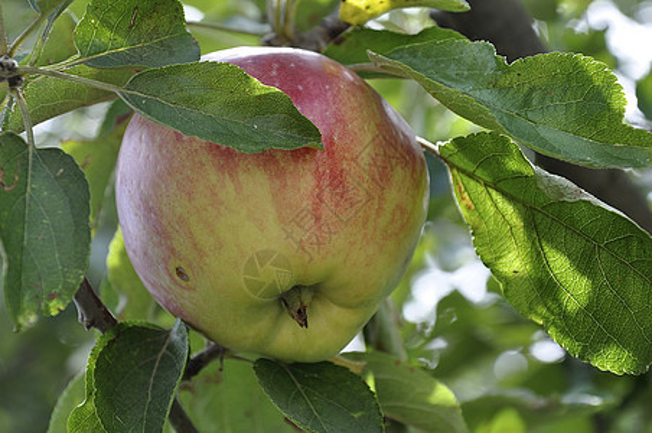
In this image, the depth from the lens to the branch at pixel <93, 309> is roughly 333 mm.
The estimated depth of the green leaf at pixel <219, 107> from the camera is 293 mm.
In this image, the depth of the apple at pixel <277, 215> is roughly 302 mm.
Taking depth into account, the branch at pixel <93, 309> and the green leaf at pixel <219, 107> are 73 mm apart.
